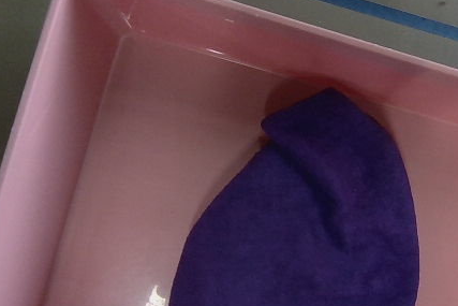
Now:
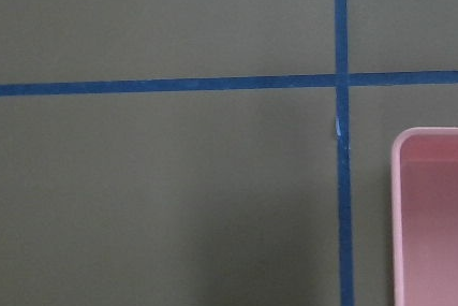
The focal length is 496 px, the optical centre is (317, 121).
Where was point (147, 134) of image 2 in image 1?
out of view
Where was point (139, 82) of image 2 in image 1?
out of view
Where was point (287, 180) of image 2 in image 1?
out of view
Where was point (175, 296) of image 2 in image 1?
out of view
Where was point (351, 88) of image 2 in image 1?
out of view
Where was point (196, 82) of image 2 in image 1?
out of view
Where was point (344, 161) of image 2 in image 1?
hidden
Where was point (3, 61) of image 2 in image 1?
out of view
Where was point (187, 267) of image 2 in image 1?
out of view
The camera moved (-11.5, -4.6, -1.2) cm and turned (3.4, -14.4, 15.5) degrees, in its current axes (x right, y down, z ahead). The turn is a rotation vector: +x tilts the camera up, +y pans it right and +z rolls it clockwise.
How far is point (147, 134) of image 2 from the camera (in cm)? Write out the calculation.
In image 1: out of view, so can't triangulate
Depth ≈ 39.9 cm
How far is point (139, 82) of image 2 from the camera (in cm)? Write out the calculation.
In image 1: out of view, so can't triangulate
Depth ≈ 40.6 cm
